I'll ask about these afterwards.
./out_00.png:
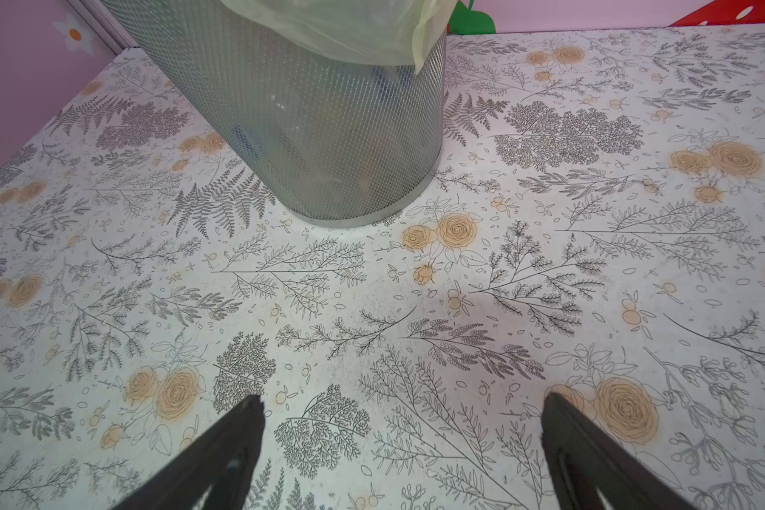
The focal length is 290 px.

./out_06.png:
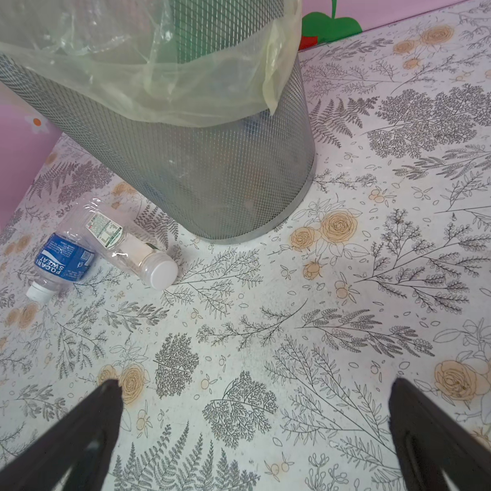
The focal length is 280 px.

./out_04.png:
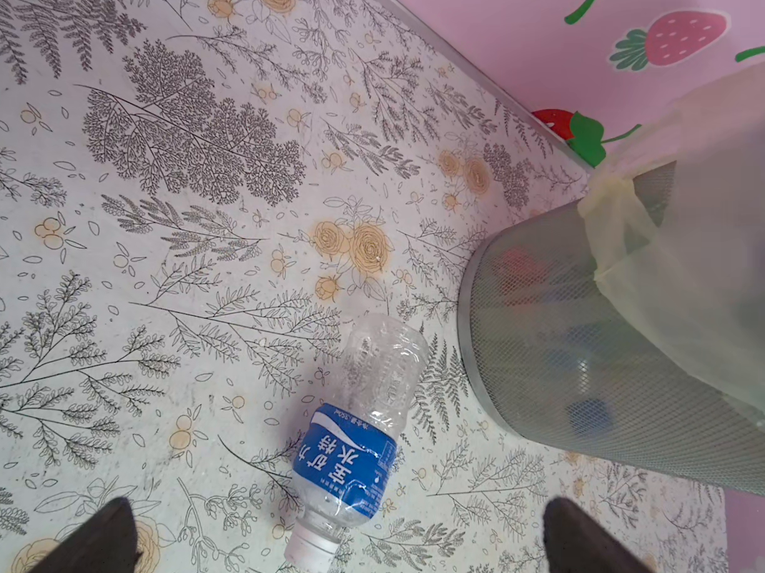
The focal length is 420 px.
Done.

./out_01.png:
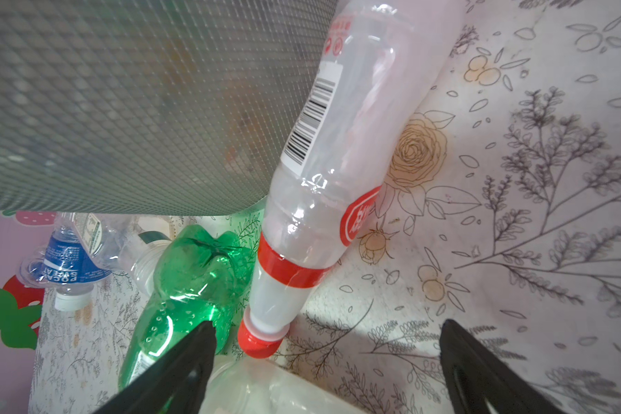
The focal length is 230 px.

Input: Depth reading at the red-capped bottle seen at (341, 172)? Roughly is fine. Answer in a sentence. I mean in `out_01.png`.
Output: The range from the camera to the red-capped bottle seen at (341, 172) is 10 cm.
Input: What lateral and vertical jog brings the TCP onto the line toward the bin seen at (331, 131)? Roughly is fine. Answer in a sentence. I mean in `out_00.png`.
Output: To point right at the bin seen at (331, 131), I need to shift 5 cm left and 7 cm up.
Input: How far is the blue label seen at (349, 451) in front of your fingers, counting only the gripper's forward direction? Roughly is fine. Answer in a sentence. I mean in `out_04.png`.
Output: The gripper's remaining advance to be level with the blue label seen at (349, 451) is 12 cm.
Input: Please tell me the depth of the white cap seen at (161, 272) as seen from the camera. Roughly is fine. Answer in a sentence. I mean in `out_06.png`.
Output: Seen from the camera, the white cap seen at (161, 272) lies at a depth of 33 cm.
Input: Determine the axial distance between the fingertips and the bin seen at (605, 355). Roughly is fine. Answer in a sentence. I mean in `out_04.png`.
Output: Counting only the direction the gripper points, the bin seen at (605, 355) is ahead of the jaw tips by 17 cm.
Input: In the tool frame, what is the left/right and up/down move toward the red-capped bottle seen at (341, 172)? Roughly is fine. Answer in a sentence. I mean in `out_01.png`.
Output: Getting the TCP in line with the red-capped bottle seen at (341, 172) takes 1 cm right and 5 cm up.
